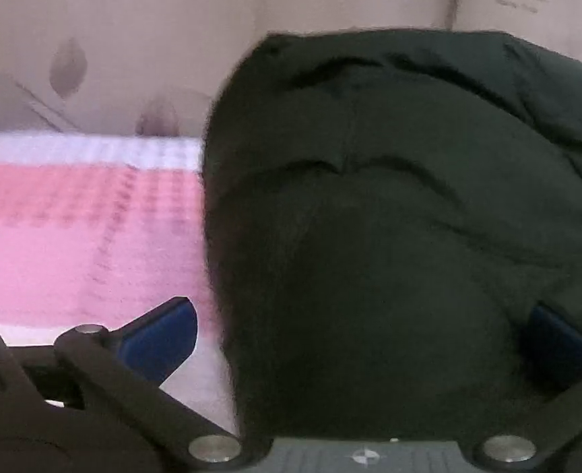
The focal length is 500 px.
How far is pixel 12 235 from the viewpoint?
39.1 centimetres

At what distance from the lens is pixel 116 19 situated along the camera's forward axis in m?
0.568

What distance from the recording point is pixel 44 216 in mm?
427

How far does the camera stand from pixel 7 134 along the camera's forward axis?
0.604m

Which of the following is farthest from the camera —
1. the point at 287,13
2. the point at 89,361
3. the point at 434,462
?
the point at 287,13

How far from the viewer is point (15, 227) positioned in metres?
0.404

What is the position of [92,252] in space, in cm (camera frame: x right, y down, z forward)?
(-16.4, 1.6, 38.9)

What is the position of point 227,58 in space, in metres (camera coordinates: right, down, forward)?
(-0.085, -0.222, 0.603)

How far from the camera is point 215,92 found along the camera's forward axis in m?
0.624

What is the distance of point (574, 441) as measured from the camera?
0.197ft

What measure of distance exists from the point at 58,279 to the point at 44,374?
289 millimetres

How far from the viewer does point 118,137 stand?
0.632 m

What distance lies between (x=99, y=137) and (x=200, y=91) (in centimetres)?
15.3

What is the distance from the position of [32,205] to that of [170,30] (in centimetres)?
28.4

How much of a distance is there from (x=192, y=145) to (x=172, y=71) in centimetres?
9.9

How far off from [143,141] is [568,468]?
0.640 m

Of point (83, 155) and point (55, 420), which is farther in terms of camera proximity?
point (83, 155)

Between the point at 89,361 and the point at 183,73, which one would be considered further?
the point at 183,73

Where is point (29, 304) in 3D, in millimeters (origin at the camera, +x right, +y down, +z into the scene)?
(-185, 52, 316)

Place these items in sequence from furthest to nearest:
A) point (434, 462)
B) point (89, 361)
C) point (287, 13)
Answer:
point (287, 13)
point (89, 361)
point (434, 462)

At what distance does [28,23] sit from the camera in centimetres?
54.1

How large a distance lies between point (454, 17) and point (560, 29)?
0.543ft
